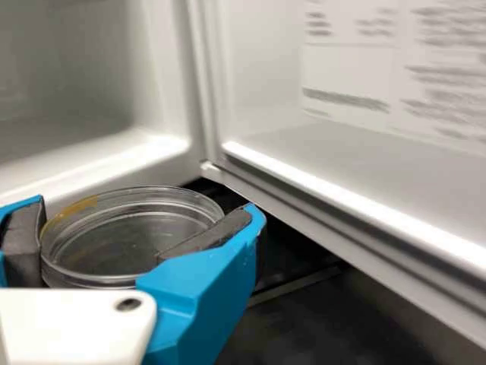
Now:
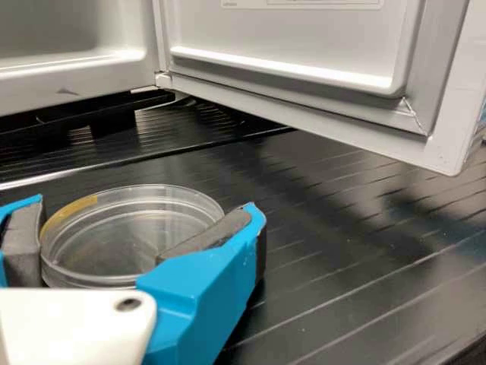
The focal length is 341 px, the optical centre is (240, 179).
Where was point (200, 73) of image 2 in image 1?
[263, 182]
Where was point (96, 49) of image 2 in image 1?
[132, 129]
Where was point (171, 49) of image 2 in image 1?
[224, 145]
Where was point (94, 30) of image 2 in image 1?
[129, 109]
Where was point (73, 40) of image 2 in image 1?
[106, 116]
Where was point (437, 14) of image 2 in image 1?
out of view
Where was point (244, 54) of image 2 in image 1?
[337, 183]
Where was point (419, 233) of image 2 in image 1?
out of view
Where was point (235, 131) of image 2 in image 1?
[309, 252]
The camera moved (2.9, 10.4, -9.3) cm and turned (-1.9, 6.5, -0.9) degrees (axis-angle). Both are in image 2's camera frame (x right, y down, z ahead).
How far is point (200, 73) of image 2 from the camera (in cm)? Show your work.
Match in image 1: (263, 182)
Lens distortion: small
Without the rotation = (263, 182) rotated by (1.9, -6.5, 0.9) degrees = (224, 171)
Parallax in y = 171 - 73 = 98 px
Pixels from centre = 171 - 179 = -8 px
Depth = (focal length · move down - pixels from centre · move ahead) / parallax = (341 · 10.4 - (-8) · (-9.3)) / 98 = (3546.4 - 74.4) / 98 = 3472 / 98 = 35.4 cm
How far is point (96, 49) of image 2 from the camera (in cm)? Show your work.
Match in image 1: (132, 129)
Lens distortion: small
Without the rotation = (132, 129) rotated by (1.9, -6.5, 0.9) degrees = (88, 113)
Parallax in y = 113 - 49 = 64 px
Pixels from centre = 113 - 179 = -66 px
Depth = (focal length · move down - pixels from centre · move ahead) / parallax = (341 · 10.4 - (-66) · (-9.3)) / 64 = (3546.4 - 613.8) / 64 = 2932.6 / 64 = 45.8 cm
